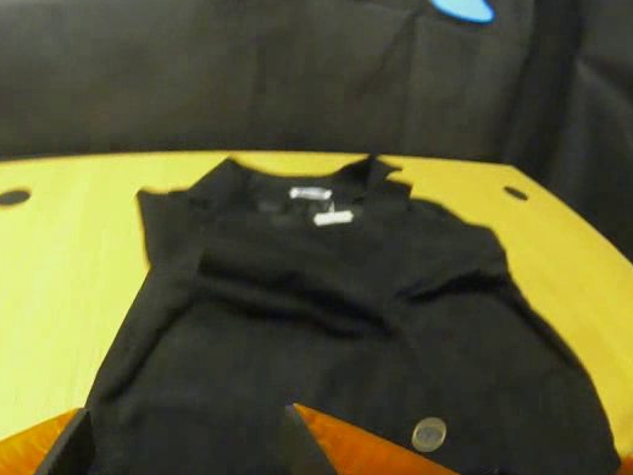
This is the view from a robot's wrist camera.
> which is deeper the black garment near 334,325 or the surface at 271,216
the surface at 271,216
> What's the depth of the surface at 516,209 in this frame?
61.3 centimeters
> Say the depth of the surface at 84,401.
18.5 centimeters
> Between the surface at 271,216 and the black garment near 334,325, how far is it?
19.8 centimeters
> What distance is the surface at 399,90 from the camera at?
69.4 centimeters
